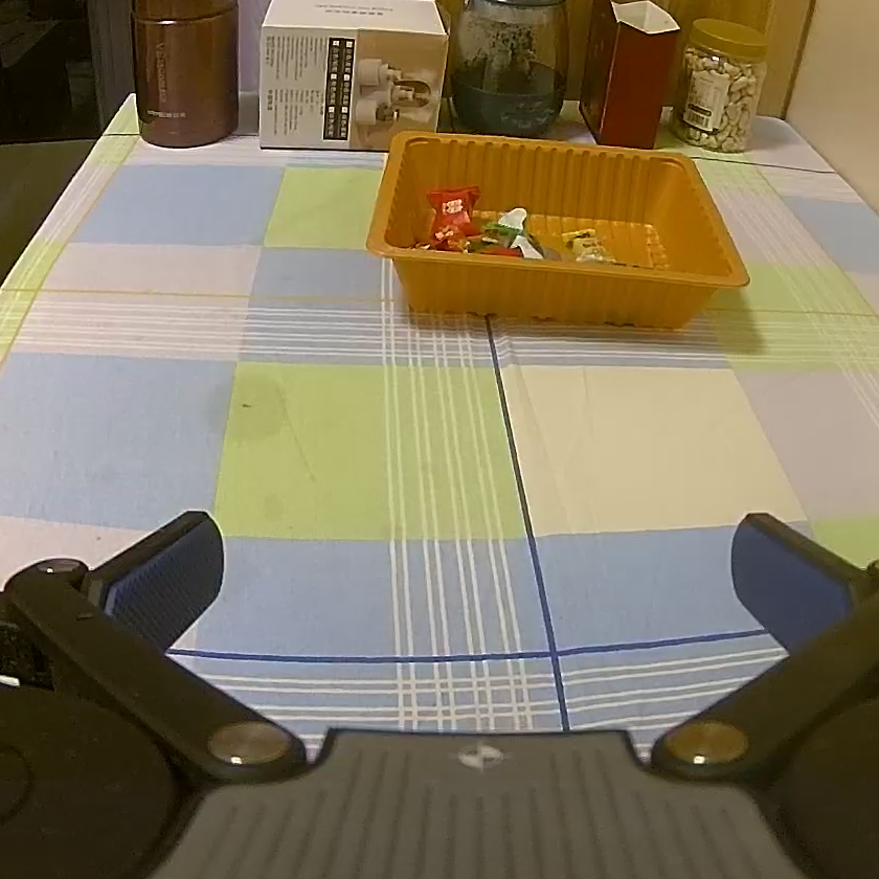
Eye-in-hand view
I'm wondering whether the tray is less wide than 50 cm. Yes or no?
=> Yes
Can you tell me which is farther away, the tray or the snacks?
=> snacks
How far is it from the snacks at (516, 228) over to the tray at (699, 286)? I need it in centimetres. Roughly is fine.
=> 17
